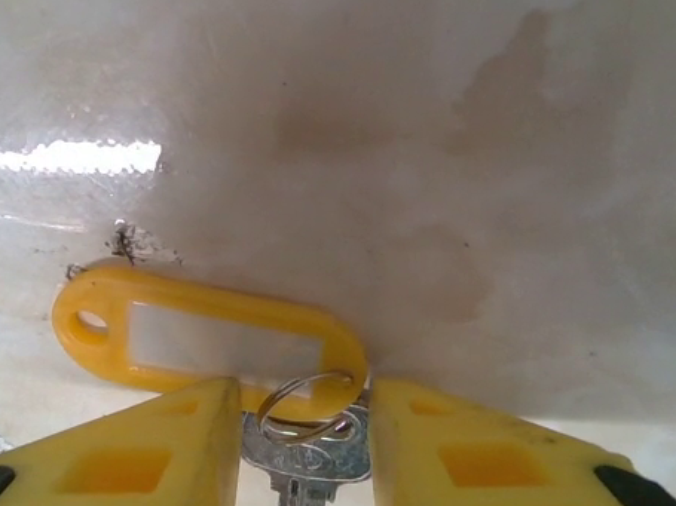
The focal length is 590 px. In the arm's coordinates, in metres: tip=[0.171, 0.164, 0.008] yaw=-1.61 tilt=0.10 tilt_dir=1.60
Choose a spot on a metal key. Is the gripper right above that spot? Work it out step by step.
Metal key: at (306, 471)
Where the gripper would land: (306, 403)
Error right in the picture ≈ 0.001 m
Error up in the picture ≈ -0.019 m
Picture right, in the arm's axes = (cos(yaw), sin(yaw)) = (cos(-1.61), sin(-1.61)) = (-0.039, -0.999)
Picture up, in the arm's axes = (-sin(yaw), cos(yaw)) = (0.999, -0.039)
Move = error right × picture right + error up × picture up = 0.001 × (-0.039, -0.999) + (-0.019) × (0.999, -0.039) = (-0.019, 0.000) m
Goal = tip + move = (0.171, 0.164) + (-0.019, 0.000) = (0.152, 0.164) m
Distance to move = √((-0.019)² + 0.000²) = 0.019 m
Lined up (within 0.02 m)? 0.019 < 0.02, so yes
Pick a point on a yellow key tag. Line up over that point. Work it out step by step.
Yellow key tag: at (141, 330)
Where the gripper would land: (306, 403)
Error right in the picture ≈ -0.025 m
Error up in the picture ≈ 0.012 m
Picture right, in the arm's axes = (cos(yaw), sin(yaw)) = (cos(-1.61), sin(-1.61)) = (-0.039, -0.999)
Picture up, in the arm's axes = (-sin(yaw), cos(yaw)) = (0.999, -0.039)
Move = error right × picture right + error up × picture up = -0.025 × (-0.039, -0.999) + 0.012 × (0.999, -0.039) = (0.013, 0.025) m
Goal = tip + move = (0.171, 0.164) + (0.013, 0.025) = (0.184, 0.189) m
Distance to move = √(0.013² + 0.025²) = 0.028 m
Lined up before moving (within 0.02 m)? 0.028 ≥ 0.02, so no
